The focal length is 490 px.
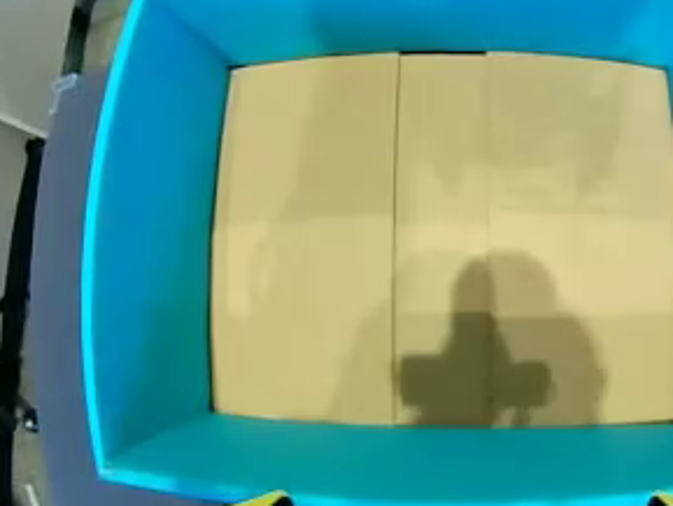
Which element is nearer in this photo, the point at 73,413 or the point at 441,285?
the point at 441,285

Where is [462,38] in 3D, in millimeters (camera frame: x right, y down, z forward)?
(83, -161, 333)

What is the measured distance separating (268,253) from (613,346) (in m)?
0.259

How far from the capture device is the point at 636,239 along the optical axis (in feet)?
0.984

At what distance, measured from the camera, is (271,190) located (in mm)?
376

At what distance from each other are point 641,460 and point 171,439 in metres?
0.281

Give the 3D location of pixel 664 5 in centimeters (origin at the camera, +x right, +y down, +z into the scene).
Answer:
(19.3, -16.9, 23.6)

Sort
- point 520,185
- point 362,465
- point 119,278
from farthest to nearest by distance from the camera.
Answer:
point 520,185 > point 119,278 > point 362,465

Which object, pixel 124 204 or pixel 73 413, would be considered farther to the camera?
pixel 73 413

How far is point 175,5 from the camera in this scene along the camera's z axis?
299 mm

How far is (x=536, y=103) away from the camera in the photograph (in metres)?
0.330

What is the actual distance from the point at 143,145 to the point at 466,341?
25.3 centimetres

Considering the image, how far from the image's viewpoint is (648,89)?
12.14 inches

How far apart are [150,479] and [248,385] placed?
13.9cm

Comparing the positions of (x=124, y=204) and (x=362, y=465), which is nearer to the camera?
(x=362, y=465)

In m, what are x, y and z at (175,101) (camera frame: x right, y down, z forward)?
(-0.119, -0.107, 0.328)

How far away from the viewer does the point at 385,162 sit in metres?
0.354

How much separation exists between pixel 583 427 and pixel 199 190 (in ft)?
1.081

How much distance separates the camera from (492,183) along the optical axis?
1.090 ft

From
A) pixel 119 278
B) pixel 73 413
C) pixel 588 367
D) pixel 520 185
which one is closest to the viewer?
pixel 119 278

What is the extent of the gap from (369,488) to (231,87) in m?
0.327

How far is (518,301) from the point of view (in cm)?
31.8

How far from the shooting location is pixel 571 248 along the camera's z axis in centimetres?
31.2
